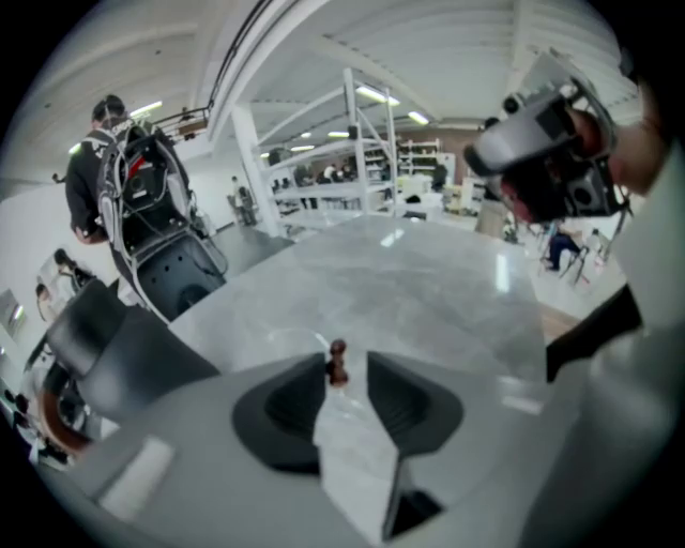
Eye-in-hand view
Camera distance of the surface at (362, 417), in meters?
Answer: Maybe 0.144 meters.
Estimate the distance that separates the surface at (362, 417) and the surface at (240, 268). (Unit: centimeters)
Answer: Around 263.6 centimeters, point to point.
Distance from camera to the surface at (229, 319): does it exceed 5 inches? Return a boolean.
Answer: true
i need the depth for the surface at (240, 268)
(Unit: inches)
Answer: It's roughly 87.3 inches from the lens.
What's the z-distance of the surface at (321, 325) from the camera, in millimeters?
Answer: It's 256 millimeters away.
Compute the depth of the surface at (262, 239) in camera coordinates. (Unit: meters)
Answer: 2.999 meters, roughly.
